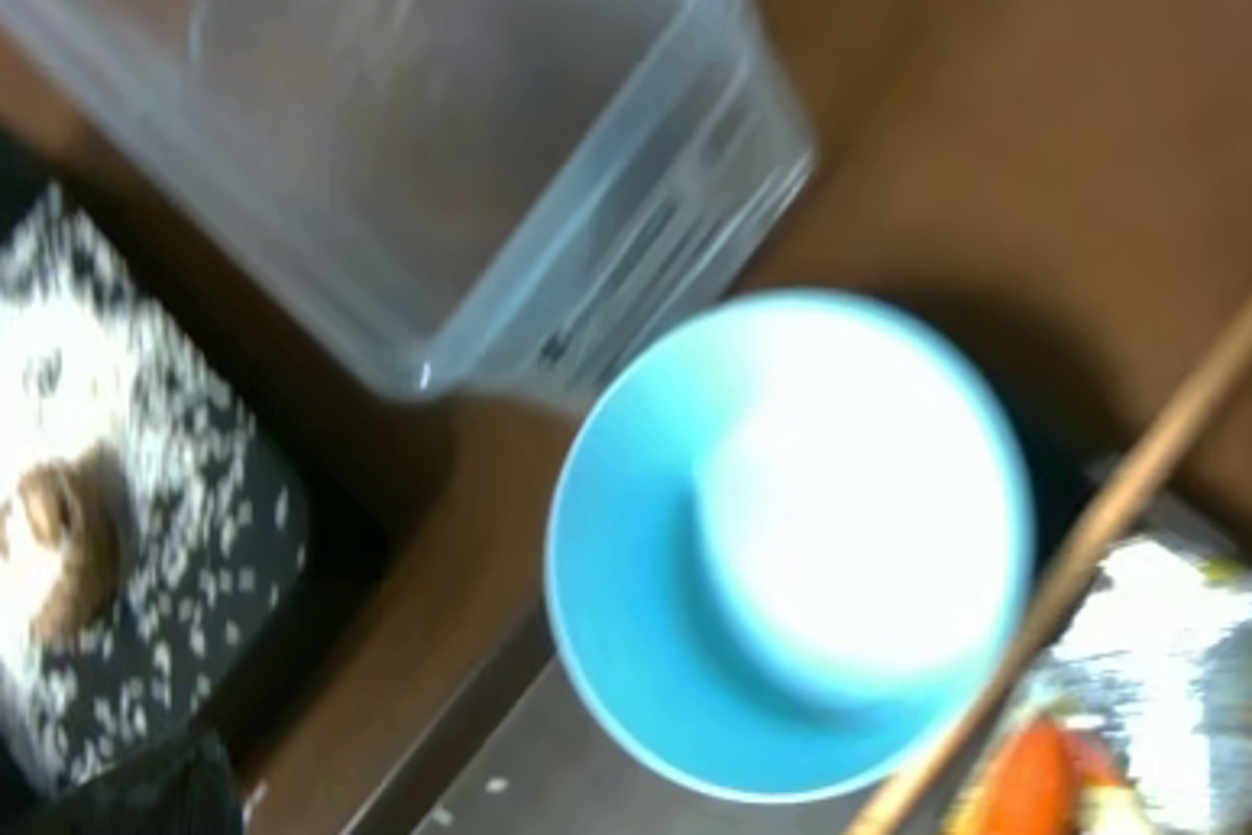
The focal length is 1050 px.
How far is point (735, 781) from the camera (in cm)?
25.1
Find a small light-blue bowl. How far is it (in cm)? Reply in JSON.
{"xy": [790, 503], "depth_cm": 29.8}
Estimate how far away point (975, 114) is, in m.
0.31
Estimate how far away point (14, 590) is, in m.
0.37
